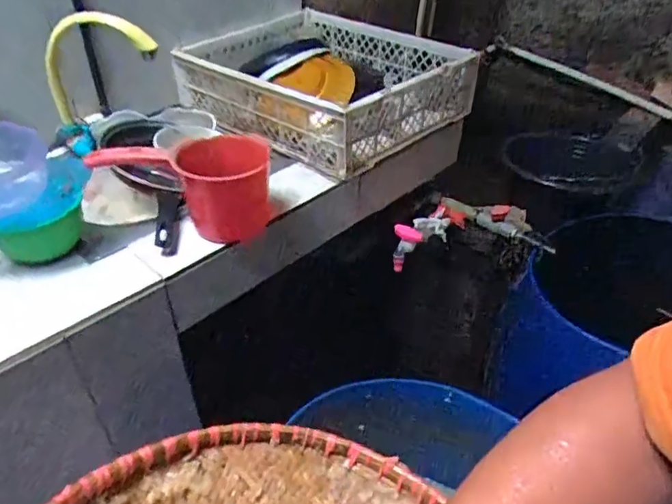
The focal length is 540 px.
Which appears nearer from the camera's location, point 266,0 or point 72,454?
point 72,454

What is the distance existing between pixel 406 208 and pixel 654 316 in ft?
2.050

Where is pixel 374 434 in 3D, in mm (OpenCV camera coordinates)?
(68, 322, 960)

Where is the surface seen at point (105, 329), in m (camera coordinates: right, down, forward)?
(-0.300, 0.101, 0.704)

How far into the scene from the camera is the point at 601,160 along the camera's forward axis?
1309 millimetres

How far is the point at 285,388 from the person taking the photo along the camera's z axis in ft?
3.854

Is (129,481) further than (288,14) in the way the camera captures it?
No

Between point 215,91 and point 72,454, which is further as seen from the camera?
point 215,91

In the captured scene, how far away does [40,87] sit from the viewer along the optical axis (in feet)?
3.567

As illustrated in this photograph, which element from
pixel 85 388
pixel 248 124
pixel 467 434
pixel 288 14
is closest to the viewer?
pixel 85 388

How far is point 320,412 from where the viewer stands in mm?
971

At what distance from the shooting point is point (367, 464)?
0.503 m

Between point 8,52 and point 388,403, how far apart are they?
38.56 inches

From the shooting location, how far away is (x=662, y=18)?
191.4cm

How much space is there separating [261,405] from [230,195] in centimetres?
56.6

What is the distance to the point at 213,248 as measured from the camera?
0.784 meters

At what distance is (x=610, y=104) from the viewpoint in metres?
1.814

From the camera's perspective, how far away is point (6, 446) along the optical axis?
2.230 ft

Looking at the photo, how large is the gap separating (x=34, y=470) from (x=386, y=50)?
3.189ft

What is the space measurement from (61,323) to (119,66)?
62.8cm

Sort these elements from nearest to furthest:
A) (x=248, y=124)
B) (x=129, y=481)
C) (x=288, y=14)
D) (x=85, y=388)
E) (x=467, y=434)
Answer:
(x=129, y=481) → (x=85, y=388) → (x=467, y=434) → (x=248, y=124) → (x=288, y=14)

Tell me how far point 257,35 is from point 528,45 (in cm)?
98.0

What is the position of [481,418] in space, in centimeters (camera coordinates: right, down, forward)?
(25.0, 28.6, 93.0)
